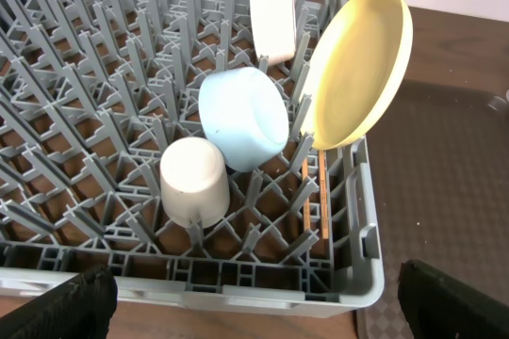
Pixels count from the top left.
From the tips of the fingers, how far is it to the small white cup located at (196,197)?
Close to 0.186 metres.
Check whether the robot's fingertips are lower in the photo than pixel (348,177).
Yes.
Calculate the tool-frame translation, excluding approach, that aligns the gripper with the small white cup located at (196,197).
Move the gripper 0.051 metres left and 0.070 metres down.
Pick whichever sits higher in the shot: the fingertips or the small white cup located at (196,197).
The small white cup located at (196,197) is higher in the shot.
